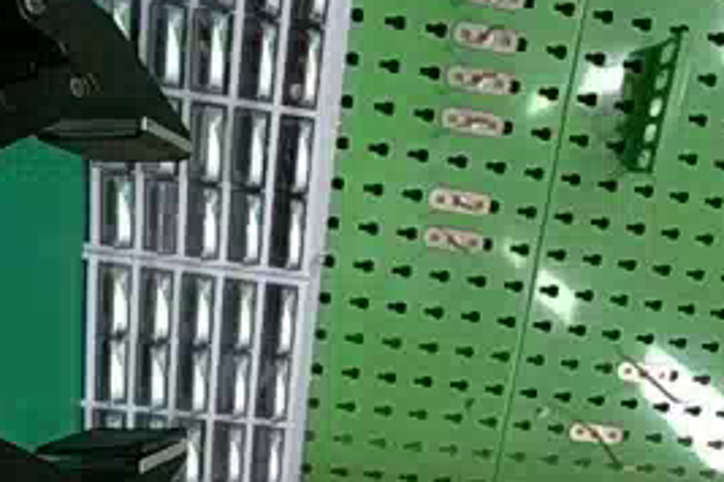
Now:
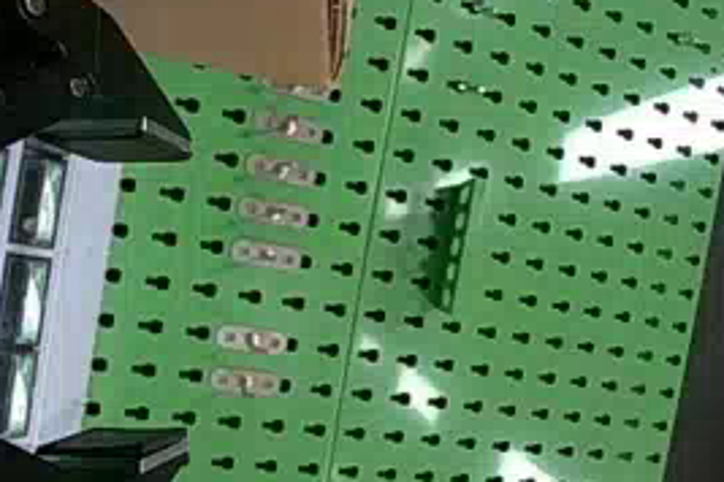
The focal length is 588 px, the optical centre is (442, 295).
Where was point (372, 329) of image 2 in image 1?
[568, 192]
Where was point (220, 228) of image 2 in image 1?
[432, 97]
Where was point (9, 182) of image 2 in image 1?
[280, 51]
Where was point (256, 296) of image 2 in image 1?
[462, 161]
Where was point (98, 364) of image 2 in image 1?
[332, 222]
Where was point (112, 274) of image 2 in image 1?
[342, 142]
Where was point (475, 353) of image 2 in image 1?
[667, 217]
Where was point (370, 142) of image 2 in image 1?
[570, 4]
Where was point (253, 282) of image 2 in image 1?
[460, 148]
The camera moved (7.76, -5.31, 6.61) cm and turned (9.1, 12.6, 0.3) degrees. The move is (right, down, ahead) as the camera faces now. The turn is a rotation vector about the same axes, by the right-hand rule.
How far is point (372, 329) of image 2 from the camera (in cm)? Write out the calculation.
Match in image 1: (568, 192)
Lens distortion: small
Corrected for the turn = (568, 192) rotated by (-9.1, -12.6, -0.3) degrees = (435, 288)
Parallax in x = 435 − 372 = 63 px
Pixels from centre = 435 − 442 = -7 px
Depth = (focal length × move right − pixels from centre × move ahead) / parallax = (588 × 7.76 − (-7) × 6.61) / 63 = (4562.88 − (-46.27)) / 63 = 4609.15 / 63 = 73.2 cm
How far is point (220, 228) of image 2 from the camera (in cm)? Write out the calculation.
Match in image 1: (432, 97)
Lens distortion: small
Corrected for the turn = (432, 97) rotated by (-9.1, -12.6, -0.3) degrees = (302, 193)
Parallax in x = 302 − 220 = 82 px
Pixels from centre = 302 − 442 = -140 px
Depth = (focal length × move right − pixels from centre × move ahead) / parallax = (588 × 7.76 − (-140) × 6.61) / 82 = (4562.88 − (-925.4)) / 82 = 5488.28 / 82 = 66.9 cm
